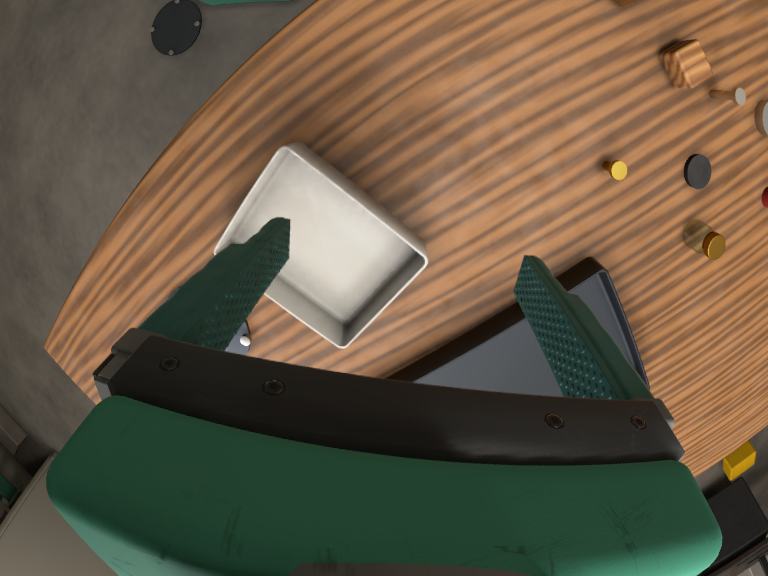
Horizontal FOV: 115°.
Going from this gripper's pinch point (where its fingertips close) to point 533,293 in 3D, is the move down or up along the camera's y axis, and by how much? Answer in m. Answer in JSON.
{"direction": "down", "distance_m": 0.020}

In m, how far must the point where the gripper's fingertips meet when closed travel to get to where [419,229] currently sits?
0.25

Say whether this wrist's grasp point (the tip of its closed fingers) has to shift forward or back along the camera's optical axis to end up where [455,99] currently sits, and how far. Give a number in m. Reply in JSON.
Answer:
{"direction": "forward", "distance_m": 0.172}

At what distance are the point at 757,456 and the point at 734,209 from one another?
341.2 cm

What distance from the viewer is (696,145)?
365 mm

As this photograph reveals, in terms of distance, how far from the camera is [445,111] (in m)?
0.39

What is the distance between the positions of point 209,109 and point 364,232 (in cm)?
24.6

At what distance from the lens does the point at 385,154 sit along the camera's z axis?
0.41 m

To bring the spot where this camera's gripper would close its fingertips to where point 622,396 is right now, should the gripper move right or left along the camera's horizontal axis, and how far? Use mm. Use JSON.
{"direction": "right", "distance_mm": 61}

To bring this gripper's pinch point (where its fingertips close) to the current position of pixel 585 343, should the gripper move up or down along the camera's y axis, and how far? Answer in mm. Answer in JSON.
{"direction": "down", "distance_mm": 38}

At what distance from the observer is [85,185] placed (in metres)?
1.27

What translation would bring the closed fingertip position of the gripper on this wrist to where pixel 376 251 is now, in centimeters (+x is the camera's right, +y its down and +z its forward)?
(-2.1, -2.6, 25.5)

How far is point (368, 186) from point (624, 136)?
321 millimetres

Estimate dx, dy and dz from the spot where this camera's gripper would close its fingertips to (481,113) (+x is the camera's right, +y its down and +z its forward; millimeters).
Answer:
(96, -175, 177)

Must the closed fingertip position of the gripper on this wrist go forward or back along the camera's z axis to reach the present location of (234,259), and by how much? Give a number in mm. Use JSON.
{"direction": "back", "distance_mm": 63}

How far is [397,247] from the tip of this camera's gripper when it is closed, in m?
0.25

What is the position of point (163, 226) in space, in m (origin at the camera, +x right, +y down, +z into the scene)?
(-0.305, -0.085, 0.466)

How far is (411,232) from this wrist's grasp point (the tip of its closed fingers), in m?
0.23

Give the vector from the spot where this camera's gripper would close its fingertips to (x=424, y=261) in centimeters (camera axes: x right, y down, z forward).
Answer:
(3.2, -1.1, 20.8)

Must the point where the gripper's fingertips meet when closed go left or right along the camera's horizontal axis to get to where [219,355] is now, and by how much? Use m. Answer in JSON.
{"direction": "left", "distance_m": 0.048}
